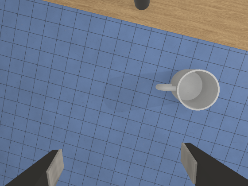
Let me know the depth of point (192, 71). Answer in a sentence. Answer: The scene depth at point (192, 71) is 31.4 cm.
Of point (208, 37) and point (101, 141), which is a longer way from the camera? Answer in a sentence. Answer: For point (208, 37) versus point (101, 141), the deeper object is point (208, 37).
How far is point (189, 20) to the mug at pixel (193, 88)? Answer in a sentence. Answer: distance from point (189, 20) to the mug at pixel (193, 88) is roughly 77.6 cm
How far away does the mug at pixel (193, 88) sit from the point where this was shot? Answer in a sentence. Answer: The camera sees the mug at pixel (193, 88) at a depth of 40.3 cm.
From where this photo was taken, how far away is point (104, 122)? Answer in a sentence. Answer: The camera is separated from point (104, 122) by 44.6 cm.
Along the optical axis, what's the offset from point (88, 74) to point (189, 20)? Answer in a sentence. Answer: Along the viewing axis, point (189, 20) lies beyond point (88, 74) by 58.4 cm.
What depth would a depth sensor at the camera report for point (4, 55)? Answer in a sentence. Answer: The range from the camera to point (4, 55) is 45.4 cm.
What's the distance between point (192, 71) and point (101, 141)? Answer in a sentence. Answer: distance from point (192, 71) to point (101, 141) is roughly 27.9 cm
